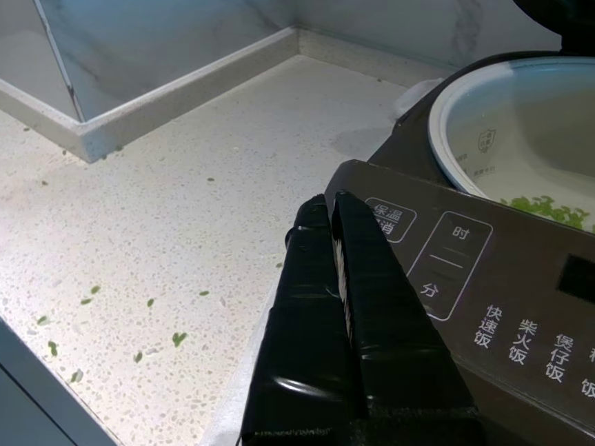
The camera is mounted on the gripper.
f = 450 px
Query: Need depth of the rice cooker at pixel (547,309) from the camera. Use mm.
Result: 143mm
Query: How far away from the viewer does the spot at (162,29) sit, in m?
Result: 0.576m
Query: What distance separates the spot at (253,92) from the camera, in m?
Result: 0.687m
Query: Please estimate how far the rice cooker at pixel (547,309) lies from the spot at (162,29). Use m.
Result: 0.571m
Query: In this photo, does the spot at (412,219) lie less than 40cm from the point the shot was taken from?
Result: yes
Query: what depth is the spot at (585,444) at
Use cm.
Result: 11.8cm
